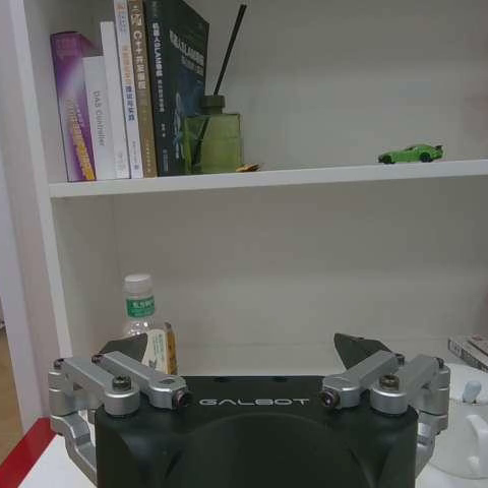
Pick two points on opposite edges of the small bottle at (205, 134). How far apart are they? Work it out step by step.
Actual span ≈ 8.7 cm
Opposite edges: (184, 134), (240, 134)
Span in the image = 240 - 184 = 56 px
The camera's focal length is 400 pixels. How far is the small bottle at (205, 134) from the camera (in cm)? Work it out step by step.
Distance = focal length × actual span / span in the image = 400 × 8.7 / 56 = 62.1 cm
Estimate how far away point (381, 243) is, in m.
0.752
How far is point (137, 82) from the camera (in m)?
0.546
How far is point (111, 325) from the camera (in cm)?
74.2
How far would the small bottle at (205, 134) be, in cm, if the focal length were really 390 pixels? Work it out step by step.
Distance = focal length × actual span / span in the image = 390 × 8.7 / 56 = 60.6 cm
